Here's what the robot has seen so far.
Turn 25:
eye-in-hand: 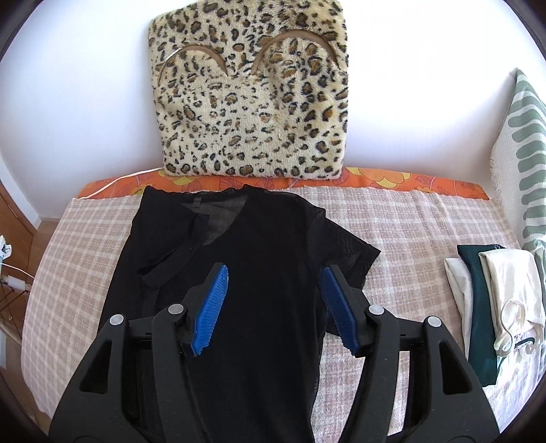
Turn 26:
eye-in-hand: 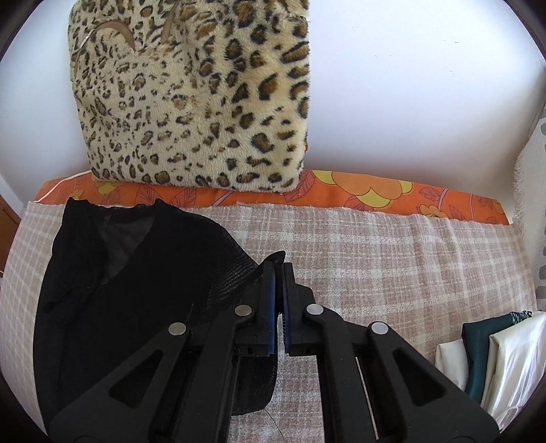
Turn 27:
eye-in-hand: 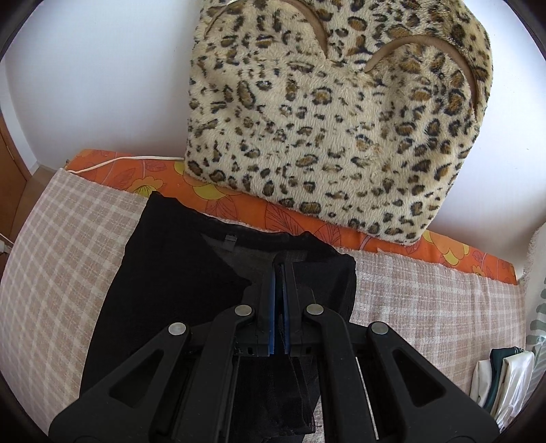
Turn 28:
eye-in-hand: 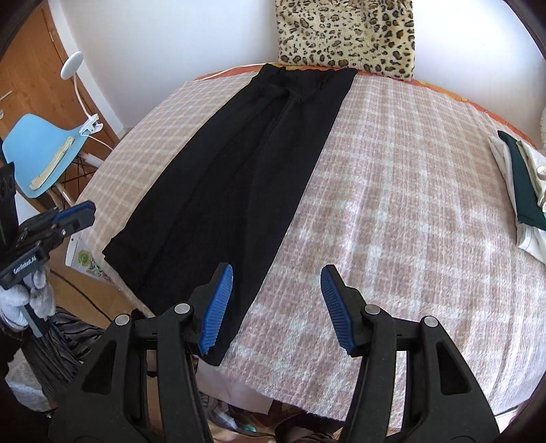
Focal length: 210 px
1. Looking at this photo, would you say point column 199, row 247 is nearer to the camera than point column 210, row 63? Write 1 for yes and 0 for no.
1
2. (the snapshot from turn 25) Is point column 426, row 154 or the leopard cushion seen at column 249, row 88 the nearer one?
It's the leopard cushion seen at column 249, row 88.
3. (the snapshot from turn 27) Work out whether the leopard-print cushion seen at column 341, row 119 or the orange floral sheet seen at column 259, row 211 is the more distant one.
The orange floral sheet is more distant.
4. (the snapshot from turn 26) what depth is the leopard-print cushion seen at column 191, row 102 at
It's about 7.8 inches away.
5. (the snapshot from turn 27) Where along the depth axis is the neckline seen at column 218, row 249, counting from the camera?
Roughly 8.9 inches.
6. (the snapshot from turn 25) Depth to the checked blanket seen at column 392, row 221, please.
Roughly 12.2 inches from the viewpoint.
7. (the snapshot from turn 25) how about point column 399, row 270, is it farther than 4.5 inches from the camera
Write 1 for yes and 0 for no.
1
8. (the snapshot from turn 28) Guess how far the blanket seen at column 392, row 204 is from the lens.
It's roughly 7.9 inches from the lens.
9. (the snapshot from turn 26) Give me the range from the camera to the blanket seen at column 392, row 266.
That's 7.6 inches.
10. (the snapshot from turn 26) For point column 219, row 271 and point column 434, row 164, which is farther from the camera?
Point column 434, row 164, it's more distant.
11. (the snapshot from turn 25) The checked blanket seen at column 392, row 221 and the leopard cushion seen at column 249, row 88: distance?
Roughly 12.8 inches.
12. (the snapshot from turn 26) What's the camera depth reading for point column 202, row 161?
Depth: 9.1 inches.
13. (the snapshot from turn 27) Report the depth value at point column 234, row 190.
I'd say 11.1 inches.
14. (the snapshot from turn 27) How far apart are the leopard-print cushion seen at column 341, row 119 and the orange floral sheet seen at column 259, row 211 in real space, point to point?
Around 5.9 inches, point to point.
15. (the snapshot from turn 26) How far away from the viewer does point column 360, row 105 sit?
The depth is 9.7 inches.
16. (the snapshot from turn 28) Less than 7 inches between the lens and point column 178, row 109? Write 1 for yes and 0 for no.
0
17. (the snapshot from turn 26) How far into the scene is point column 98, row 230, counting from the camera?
About 8.4 inches.
